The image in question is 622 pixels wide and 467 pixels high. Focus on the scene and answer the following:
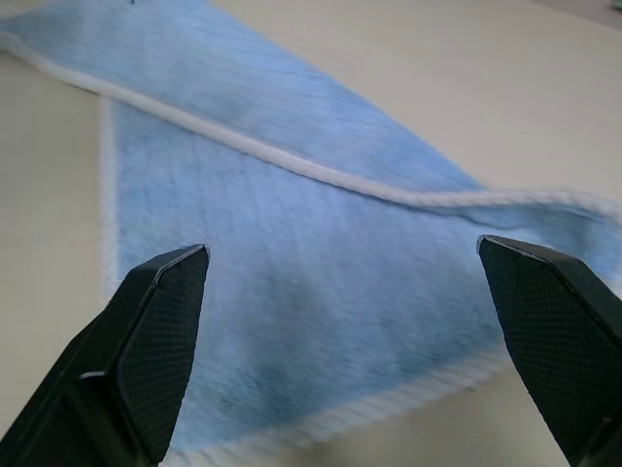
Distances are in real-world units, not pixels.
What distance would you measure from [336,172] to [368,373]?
107mm

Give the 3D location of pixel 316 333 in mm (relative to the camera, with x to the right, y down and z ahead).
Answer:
(4, 37, 142)

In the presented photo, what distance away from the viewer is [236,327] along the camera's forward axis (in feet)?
0.467

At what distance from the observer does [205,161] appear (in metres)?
0.208

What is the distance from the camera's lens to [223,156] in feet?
0.693

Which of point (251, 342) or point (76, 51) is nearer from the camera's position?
point (251, 342)

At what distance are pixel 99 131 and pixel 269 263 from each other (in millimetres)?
143

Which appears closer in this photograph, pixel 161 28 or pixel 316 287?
pixel 316 287

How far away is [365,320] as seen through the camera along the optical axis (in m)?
0.145

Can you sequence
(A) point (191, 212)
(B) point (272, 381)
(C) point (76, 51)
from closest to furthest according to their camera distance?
1. (B) point (272, 381)
2. (A) point (191, 212)
3. (C) point (76, 51)

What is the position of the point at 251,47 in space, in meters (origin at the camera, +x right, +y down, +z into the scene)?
(-0.044, -0.149, 0.305)

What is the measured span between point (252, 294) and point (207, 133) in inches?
4.53

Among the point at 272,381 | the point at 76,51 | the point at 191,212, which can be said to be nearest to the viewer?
the point at 272,381

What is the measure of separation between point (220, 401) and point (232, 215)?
0.280ft

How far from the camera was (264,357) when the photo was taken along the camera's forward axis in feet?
0.443

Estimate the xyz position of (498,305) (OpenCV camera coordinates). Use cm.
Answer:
(4.7, 1.8, 9.3)

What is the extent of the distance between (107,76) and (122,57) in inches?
1.18

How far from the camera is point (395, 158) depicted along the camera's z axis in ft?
0.697

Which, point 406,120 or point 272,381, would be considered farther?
point 406,120

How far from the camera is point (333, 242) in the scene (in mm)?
172

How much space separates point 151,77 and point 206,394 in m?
0.225

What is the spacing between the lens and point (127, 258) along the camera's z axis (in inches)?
6.48

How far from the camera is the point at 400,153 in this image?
0.706ft
